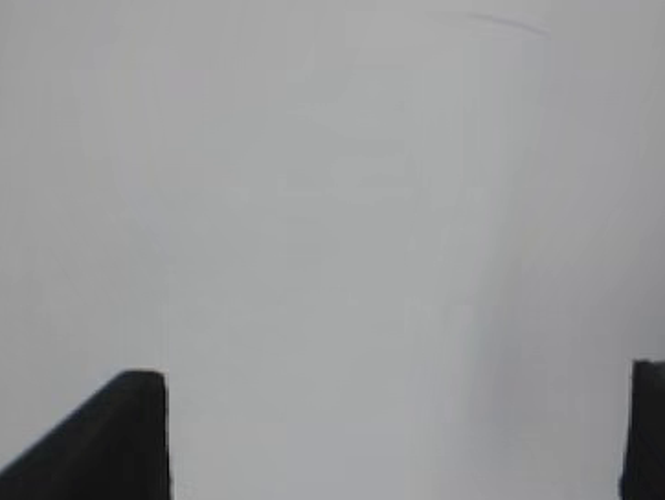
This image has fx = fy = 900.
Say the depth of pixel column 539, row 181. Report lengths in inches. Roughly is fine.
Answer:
13 in, roughly.
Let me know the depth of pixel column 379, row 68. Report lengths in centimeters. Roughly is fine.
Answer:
The camera is 36 cm from pixel column 379, row 68.
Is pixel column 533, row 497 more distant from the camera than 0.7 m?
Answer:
No.
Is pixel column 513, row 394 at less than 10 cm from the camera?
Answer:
No.
